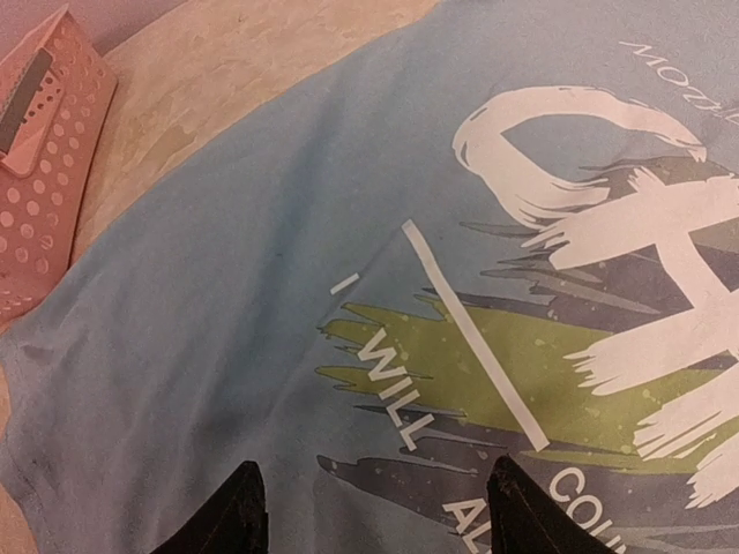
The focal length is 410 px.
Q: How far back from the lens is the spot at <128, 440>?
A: 15 cm
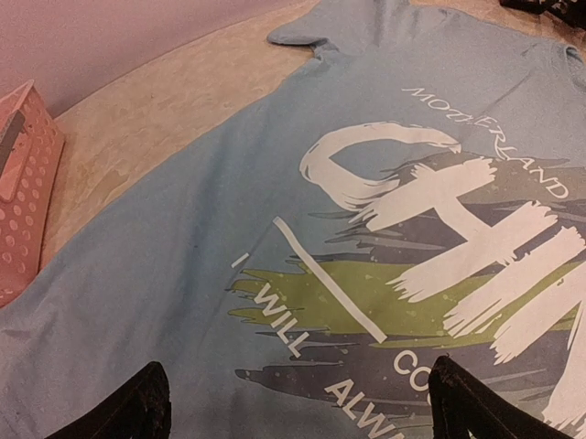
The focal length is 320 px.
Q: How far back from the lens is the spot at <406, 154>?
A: 20 cm
